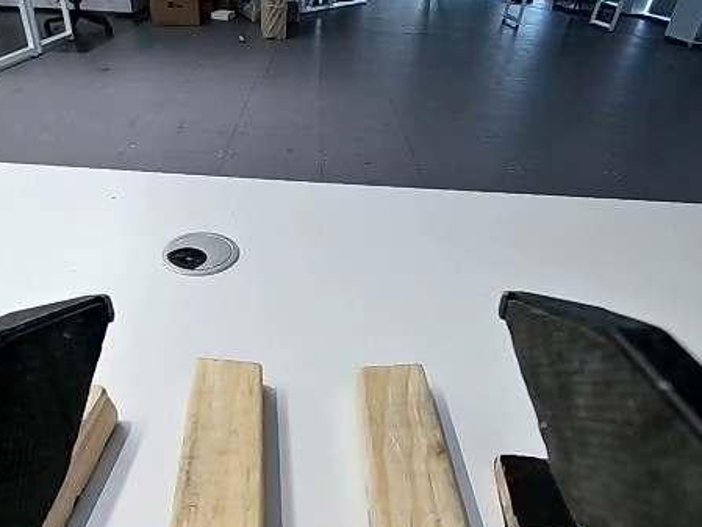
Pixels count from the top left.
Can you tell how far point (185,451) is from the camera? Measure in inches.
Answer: Roughly 7.8 inches
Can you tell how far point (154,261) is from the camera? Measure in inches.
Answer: Roughly 13.2 inches
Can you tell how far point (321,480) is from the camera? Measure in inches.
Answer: Roughly 8.5 inches
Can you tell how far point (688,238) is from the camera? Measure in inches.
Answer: Roughly 17.8 inches
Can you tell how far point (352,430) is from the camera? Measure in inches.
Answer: Roughly 9.4 inches
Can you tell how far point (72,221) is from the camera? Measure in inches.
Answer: Roughly 14.4 inches
